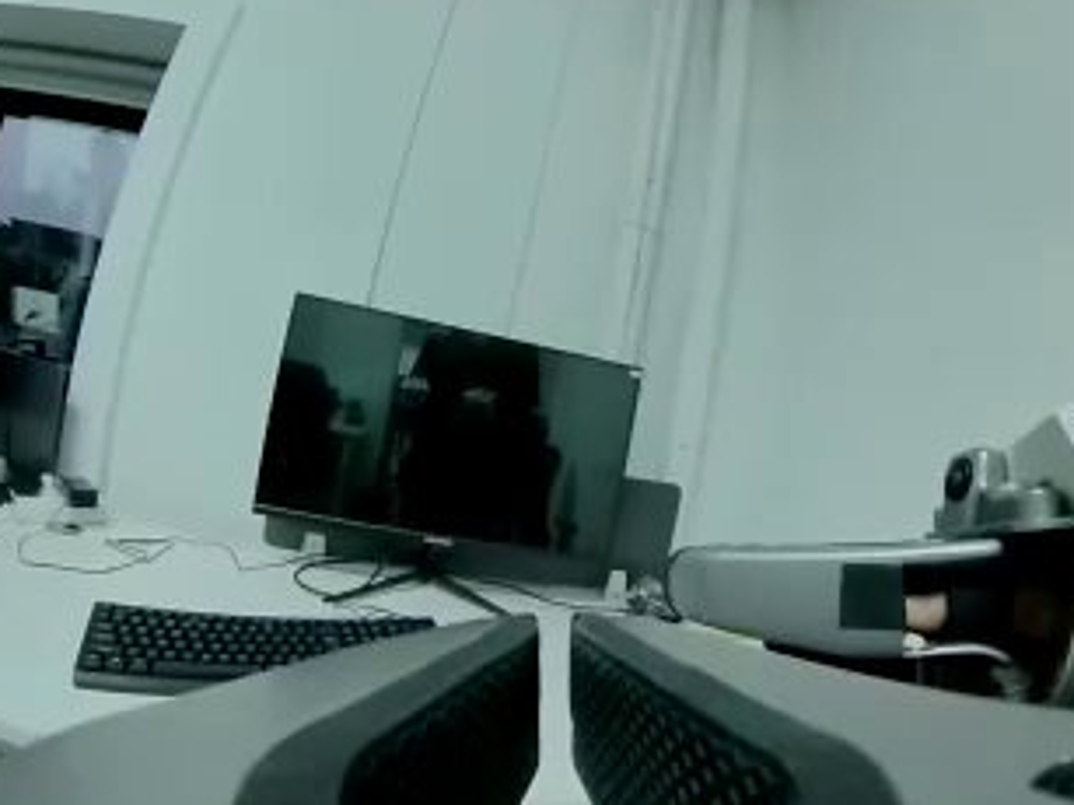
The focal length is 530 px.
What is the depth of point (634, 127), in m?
1.280
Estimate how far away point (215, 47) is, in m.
0.966
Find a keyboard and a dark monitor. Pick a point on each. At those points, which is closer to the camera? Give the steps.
Keyboard: at (138, 649), depth: about 43.1 cm
Dark monitor: at (411, 432), depth: about 84.9 cm
Depths: 43.1 < 84.9
Closer to the camera: keyboard
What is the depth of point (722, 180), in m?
1.253
